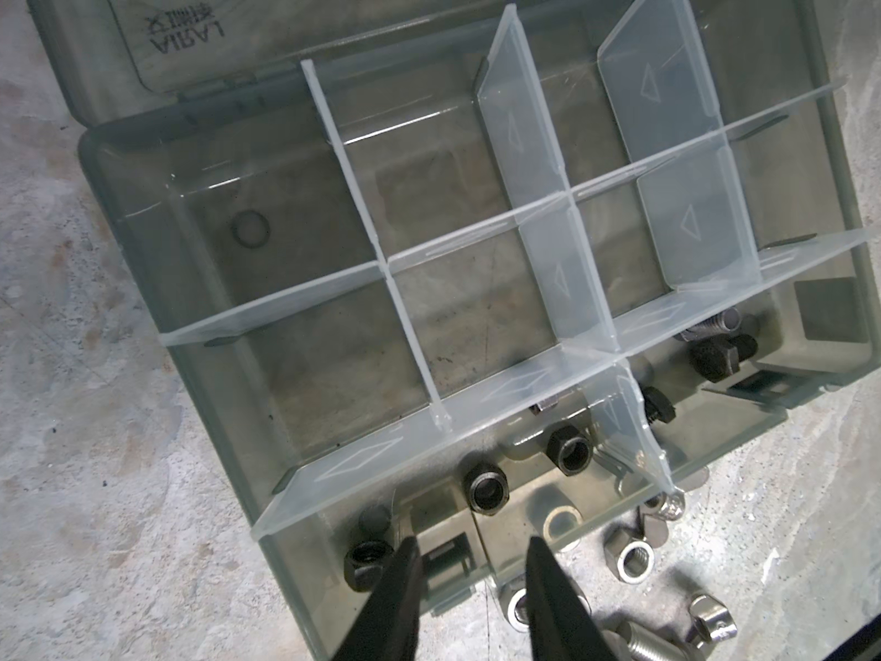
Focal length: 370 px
gripper close to the small dark nut at [368, 556]: should it move right or left to line up? Answer: left
Horizontally in the frame, is the hand to the right or left of the small round nut at [630, 554]? Answer: left
Would going 0.04 m forward leave the gripper's fingertips short of the small round nut at [630, 554]? Answer: yes
